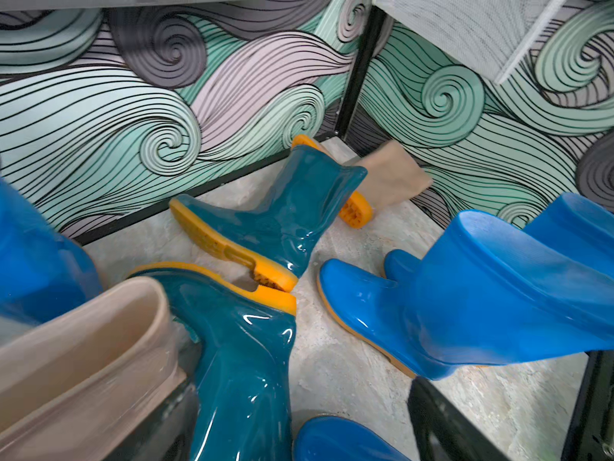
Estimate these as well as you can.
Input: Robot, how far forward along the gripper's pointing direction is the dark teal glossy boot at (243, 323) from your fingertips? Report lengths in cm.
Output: 20.0
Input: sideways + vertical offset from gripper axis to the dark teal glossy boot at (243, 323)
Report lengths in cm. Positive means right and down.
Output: [-8.1, 16.5]
